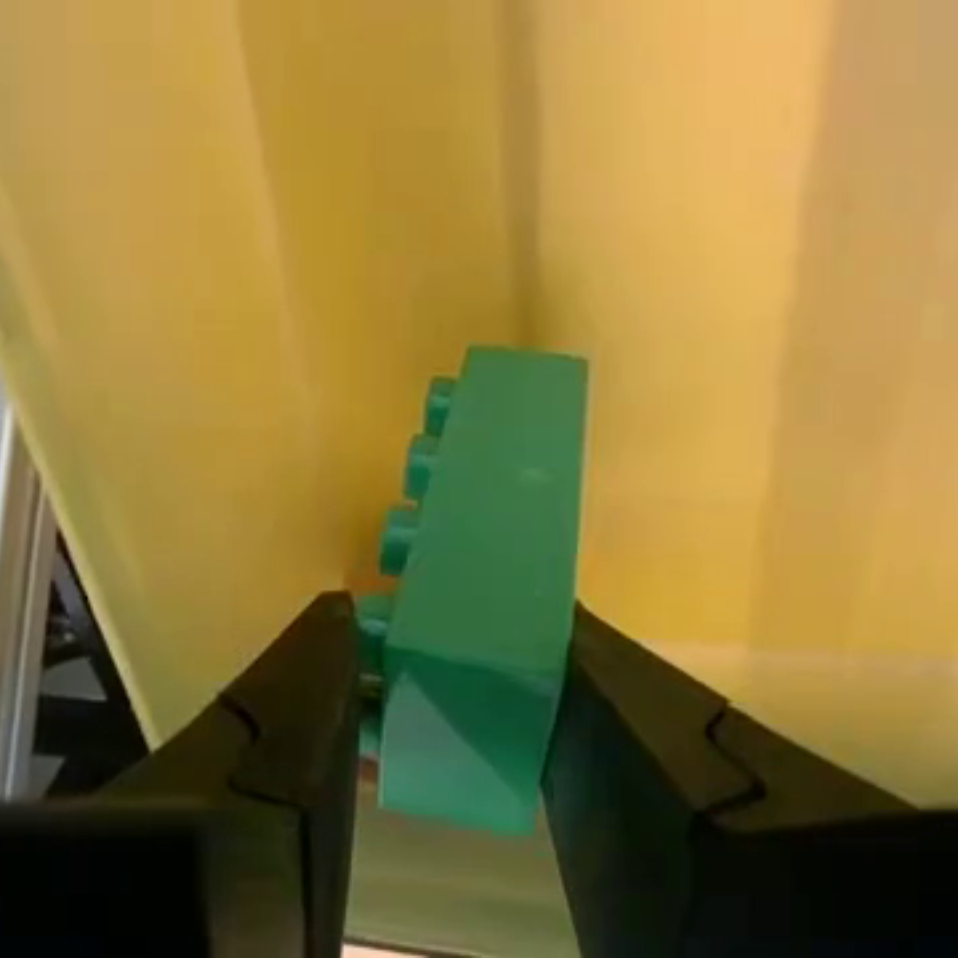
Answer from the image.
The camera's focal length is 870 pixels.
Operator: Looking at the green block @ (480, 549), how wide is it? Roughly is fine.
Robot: 2 centimeters.
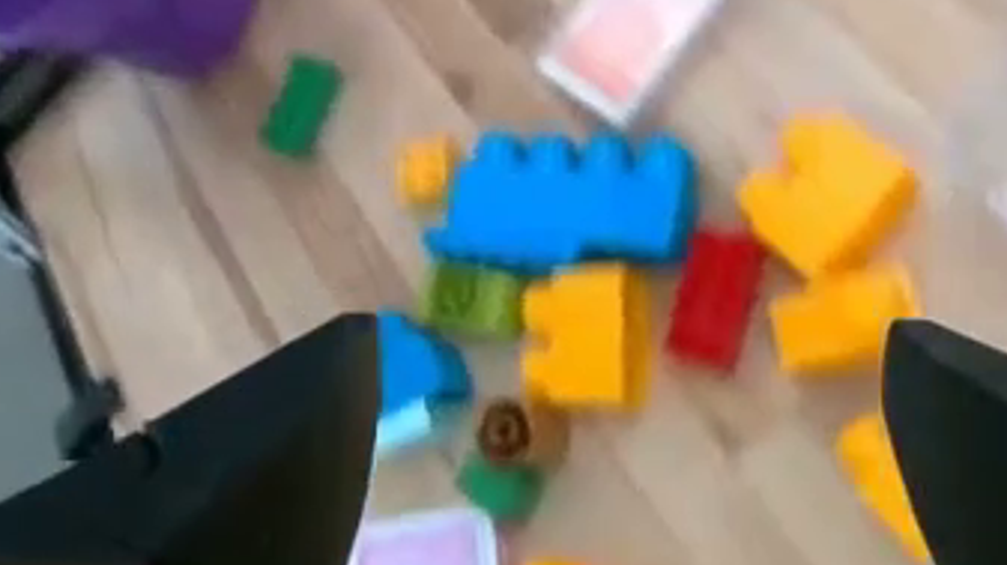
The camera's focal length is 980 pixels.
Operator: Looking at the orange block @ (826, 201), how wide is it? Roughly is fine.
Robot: 5 centimeters.
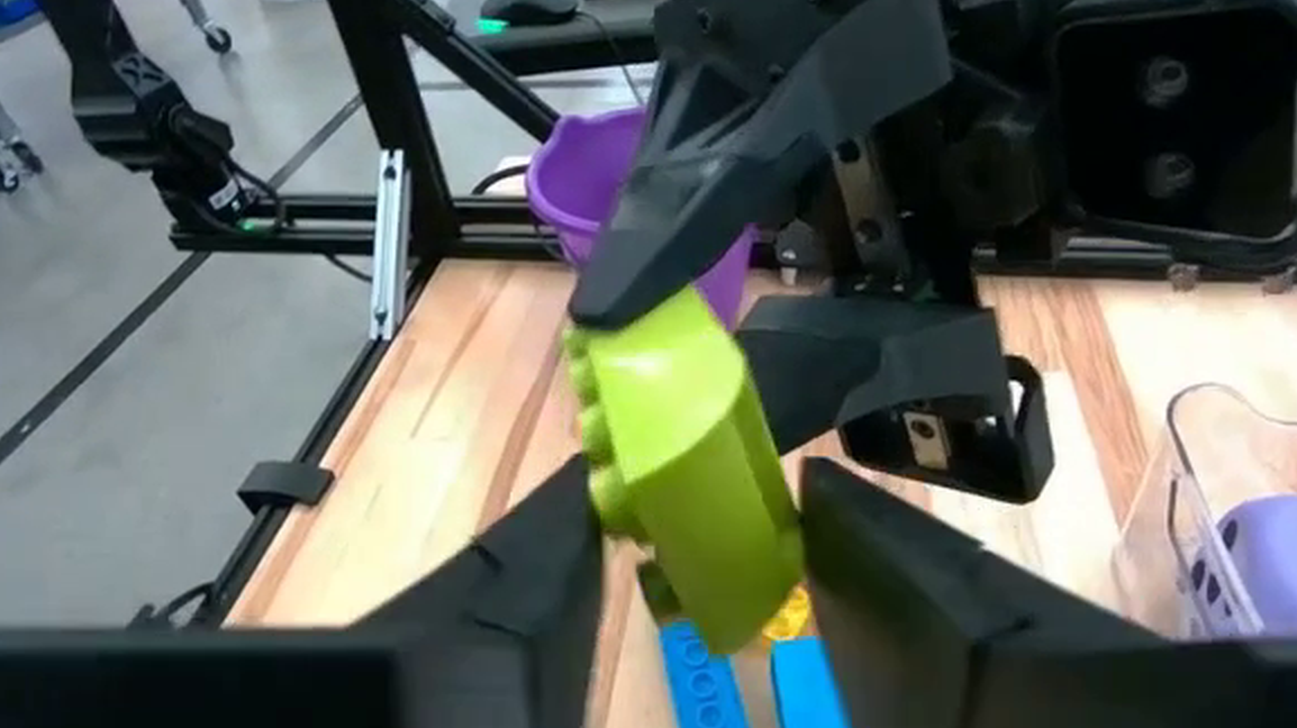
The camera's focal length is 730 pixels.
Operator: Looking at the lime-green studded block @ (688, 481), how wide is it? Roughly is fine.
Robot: 2 centimeters.
